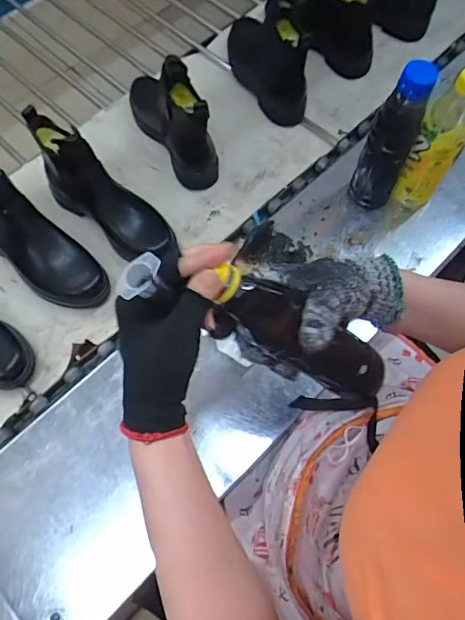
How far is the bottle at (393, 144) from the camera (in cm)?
64.5
